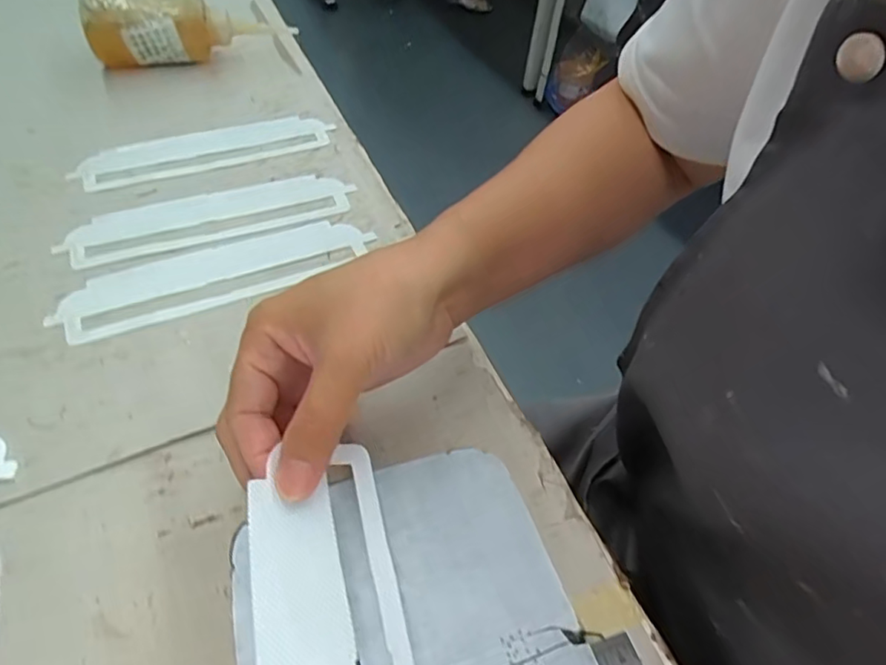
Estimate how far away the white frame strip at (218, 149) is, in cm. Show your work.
Endpoints: (67, 176), (335, 126)
Real size ≈ 20.9 cm
Size in the image = sqrt((335 - 67)^2 + (176 - 126)^2) = 273 px
Focal length ≈ 590 px
Depth = focal length * real size / size in the image = 590 * 20.9 / 273 = 45.2 cm
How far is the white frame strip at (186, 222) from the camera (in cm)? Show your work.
Endpoints: (51, 251), (354, 186)
Real size ≈ 21.3 cm
Size in the image = sqrt((354 - 51)^2 + (251 - 186)^2) = 310 px
Depth = focal length * real size / size in the image = 590 * 21.3 / 310 = 40.5 cm
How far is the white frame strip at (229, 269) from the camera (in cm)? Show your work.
Endpoints: (44, 324), (372, 232)
Real size ≈ 21.0 cm
Size in the image = sqrt((372 - 44)^2 + (324 - 232)^2) = 341 px
Depth = focal length * real size / size in the image = 590 * 21.0 / 341 = 36.3 cm
